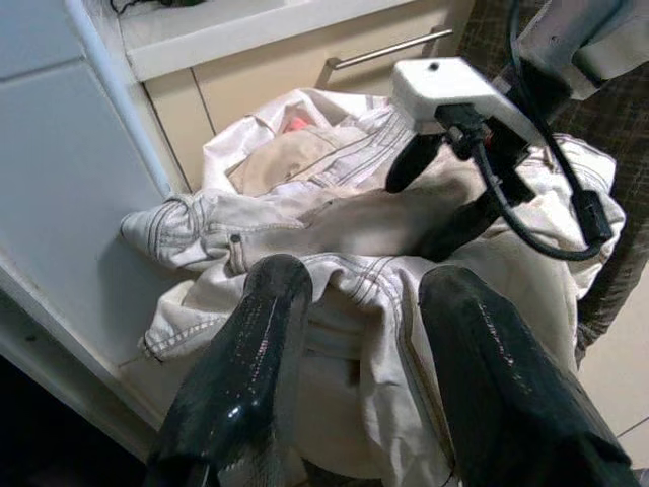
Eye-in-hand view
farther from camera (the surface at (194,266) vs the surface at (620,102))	surface at (620,102)
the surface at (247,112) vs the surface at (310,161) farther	surface at (247,112)
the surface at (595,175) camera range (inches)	13.9
